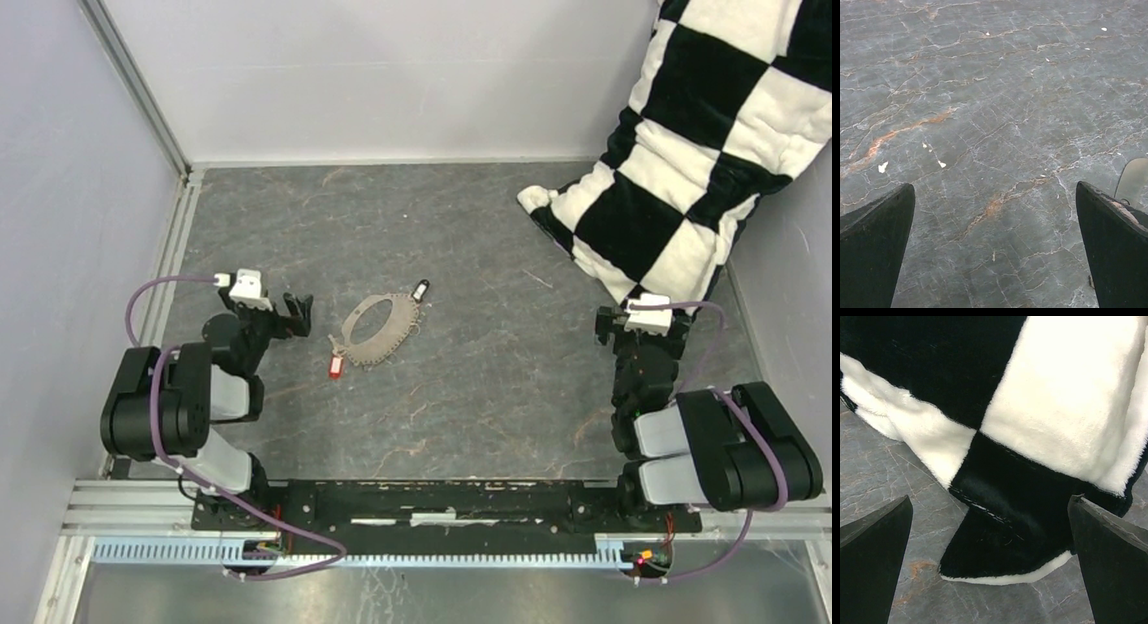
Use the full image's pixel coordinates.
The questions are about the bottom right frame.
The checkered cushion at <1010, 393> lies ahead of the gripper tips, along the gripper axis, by 2.8in.
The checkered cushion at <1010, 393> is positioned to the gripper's right.
